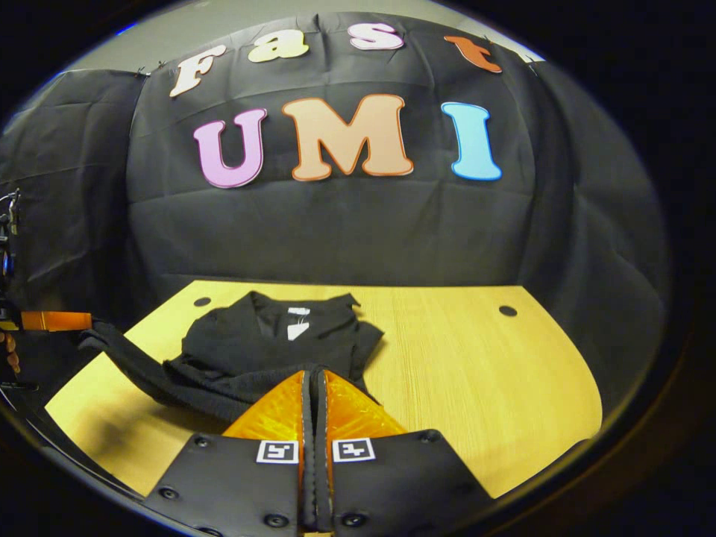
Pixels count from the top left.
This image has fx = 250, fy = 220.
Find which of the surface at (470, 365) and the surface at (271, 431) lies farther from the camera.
the surface at (470, 365)
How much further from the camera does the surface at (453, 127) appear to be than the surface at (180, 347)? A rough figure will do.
175 mm
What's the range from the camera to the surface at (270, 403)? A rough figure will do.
94 mm
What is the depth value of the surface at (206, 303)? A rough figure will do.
618 mm
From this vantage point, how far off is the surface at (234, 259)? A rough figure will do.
791 mm
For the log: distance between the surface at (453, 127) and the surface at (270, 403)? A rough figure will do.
823 mm
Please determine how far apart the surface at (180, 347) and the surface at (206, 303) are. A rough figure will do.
225 mm
